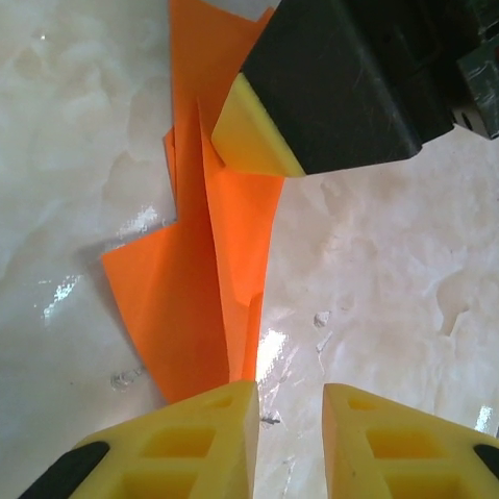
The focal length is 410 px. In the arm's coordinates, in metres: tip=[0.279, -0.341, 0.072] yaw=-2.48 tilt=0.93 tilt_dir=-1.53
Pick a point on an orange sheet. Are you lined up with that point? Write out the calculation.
Orange sheet: pixel (186, 282)
Spot straight below the gripper: (187, 387)
Error right in the image ≈ -0.004 m
Error up in the image ≈ 0.034 m
Image right, in the arm's axes = (cos(yaw), sin(yaw)) = (cos(-2.48), sin(-2.48)) = (-0.789, -0.614)
Image up, in the arm's axes = (-sin(yaw), cos(yaw)) = (0.614, -0.789)
Move = error right * image right + error up * image up = -0.004 * (-0.789, -0.614) + 0.034 * (0.614, -0.789) = (0.024, -0.024) m
Target = tip + move = (0.279, -0.341) + (0.024, -0.024) = (0.303, -0.365) m
Distance to move = sqrt(0.024^2 + (-0.024)^2) = 0.034 m
Lined up (within 0.02 m)? 0.034 >= 0.02, so no
